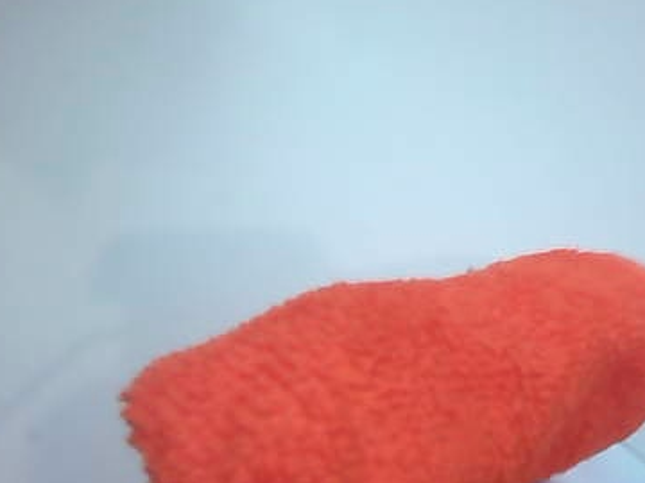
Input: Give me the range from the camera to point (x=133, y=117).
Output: 38.5 centimeters.
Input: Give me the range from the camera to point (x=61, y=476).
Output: 28.5 centimeters.
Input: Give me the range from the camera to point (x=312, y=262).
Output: 31.7 centimeters.
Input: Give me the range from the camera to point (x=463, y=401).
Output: 10.8 centimeters.
